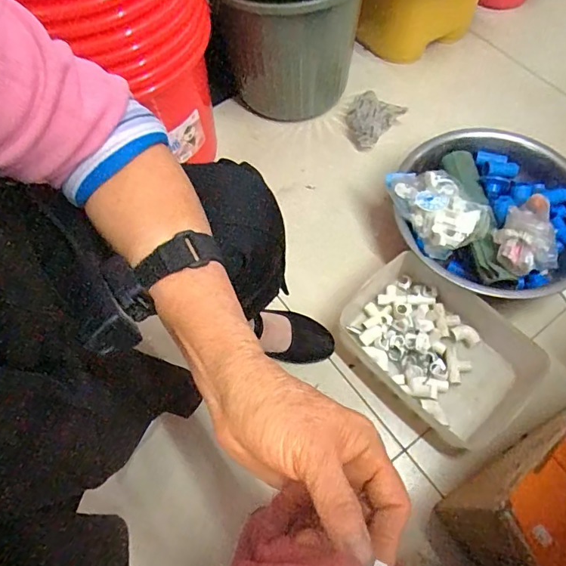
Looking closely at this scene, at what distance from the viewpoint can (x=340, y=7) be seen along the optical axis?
78.4 centimetres

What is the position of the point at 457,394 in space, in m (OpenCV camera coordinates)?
(0.288, 0.183, 0.744)

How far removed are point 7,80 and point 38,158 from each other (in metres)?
0.05

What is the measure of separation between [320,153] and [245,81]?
223 mm

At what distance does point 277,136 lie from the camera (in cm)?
101.7

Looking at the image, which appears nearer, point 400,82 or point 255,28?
point 255,28

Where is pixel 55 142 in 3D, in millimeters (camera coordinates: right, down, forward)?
(-141, -87, 282)

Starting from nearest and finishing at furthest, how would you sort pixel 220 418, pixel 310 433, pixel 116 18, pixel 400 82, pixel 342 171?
1. pixel 310 433
2. pixel 220 418
3. pixel 116 18
4. pixel 342 171
5. pixel 400 82

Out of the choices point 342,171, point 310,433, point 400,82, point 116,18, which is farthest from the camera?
point 400,82

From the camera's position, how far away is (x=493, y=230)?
0.74 meters

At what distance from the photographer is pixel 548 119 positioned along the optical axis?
1084mm

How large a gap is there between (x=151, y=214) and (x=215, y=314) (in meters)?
0.08

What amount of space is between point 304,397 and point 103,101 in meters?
0.23

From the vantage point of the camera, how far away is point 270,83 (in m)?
0.94

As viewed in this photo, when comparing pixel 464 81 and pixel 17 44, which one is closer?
pixel 17 44

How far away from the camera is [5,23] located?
24.7 cm

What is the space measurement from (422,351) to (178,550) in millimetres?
477

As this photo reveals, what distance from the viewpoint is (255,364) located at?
261 millimetres

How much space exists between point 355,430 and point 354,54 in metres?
1.07

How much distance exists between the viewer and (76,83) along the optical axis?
278 mm

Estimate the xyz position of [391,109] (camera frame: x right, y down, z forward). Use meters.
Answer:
(0.232, -0.374, 0.964)

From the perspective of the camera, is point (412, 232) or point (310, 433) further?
point (412, 232)

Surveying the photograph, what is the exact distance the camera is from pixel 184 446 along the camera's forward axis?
71.7cm
